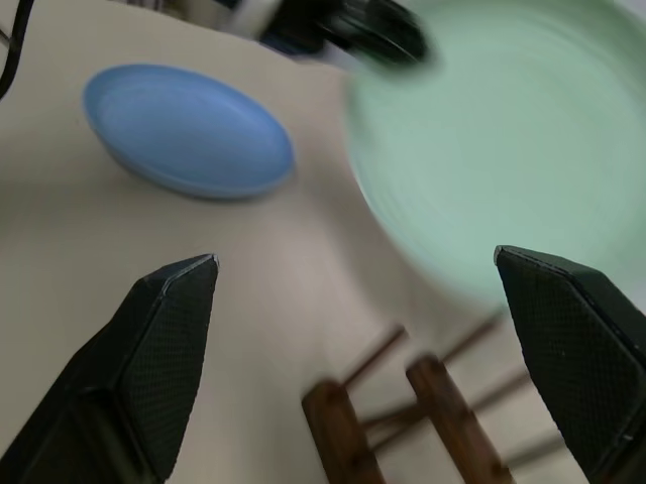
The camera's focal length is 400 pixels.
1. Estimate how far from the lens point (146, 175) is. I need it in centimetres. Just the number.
30.7
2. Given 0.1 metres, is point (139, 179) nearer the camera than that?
nope
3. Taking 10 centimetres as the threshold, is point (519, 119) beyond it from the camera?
yep
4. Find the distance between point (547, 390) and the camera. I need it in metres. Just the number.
0.080
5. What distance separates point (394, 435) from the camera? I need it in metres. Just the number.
0.250
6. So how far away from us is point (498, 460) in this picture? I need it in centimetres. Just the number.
25.2
